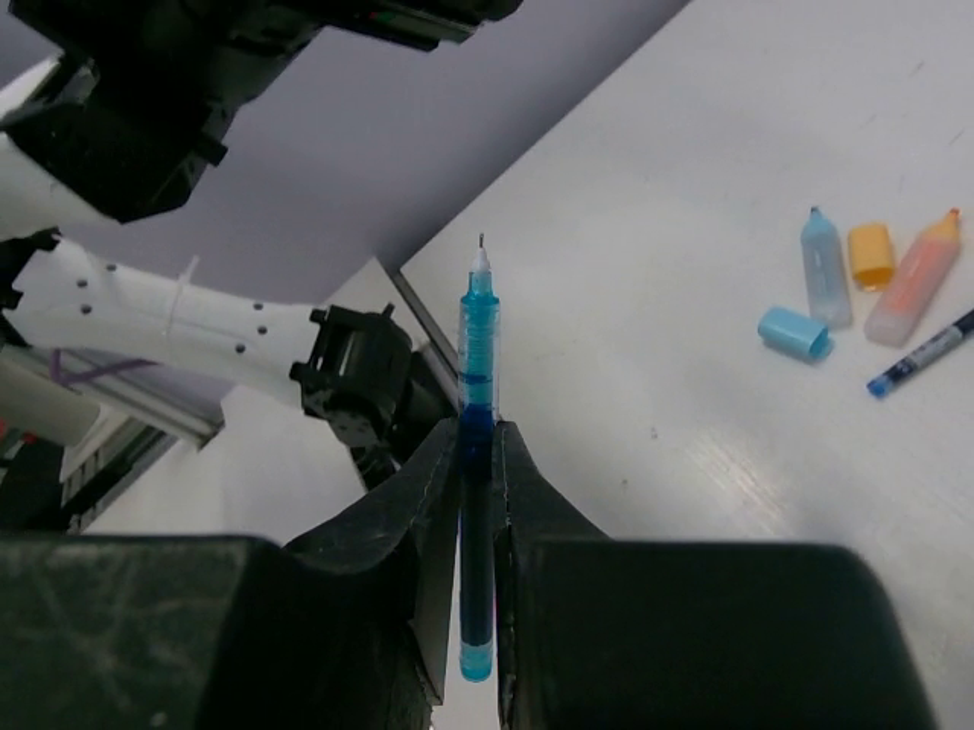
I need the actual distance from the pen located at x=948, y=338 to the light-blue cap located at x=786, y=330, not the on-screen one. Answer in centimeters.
About 8.7 cm, straight-line.
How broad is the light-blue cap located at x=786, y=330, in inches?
The light-blue cap located at x=786, y=330: about 1.0 in.
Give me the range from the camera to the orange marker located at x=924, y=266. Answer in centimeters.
I'd say 36.7 cm.
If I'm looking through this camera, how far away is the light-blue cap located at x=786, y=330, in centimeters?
The light-blue cap located at x=786, y=330 sits about 38.9 cm away.
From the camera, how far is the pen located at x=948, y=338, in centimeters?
34.6 cm.
